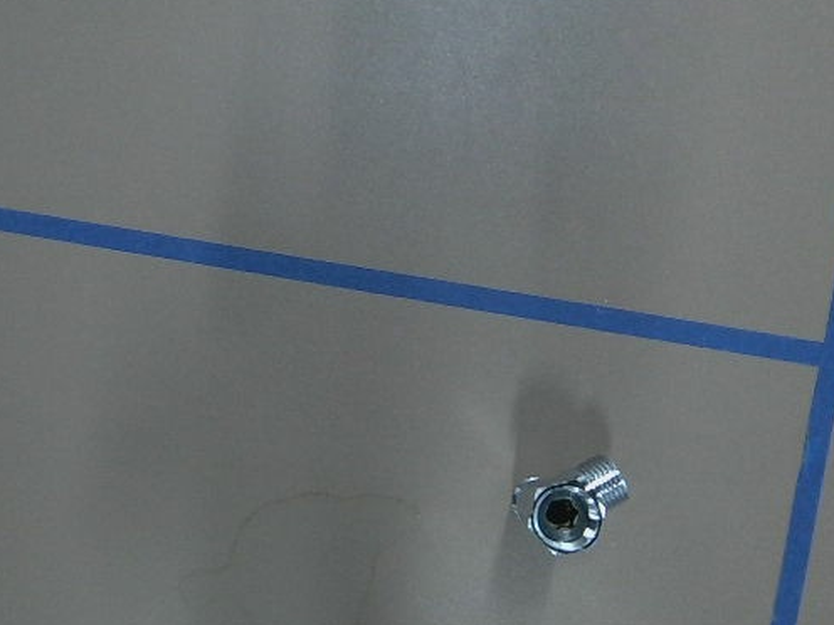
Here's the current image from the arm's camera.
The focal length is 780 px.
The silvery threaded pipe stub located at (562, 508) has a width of 3 centimetres.
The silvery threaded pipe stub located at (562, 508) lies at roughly 28 centimetres from the camera.
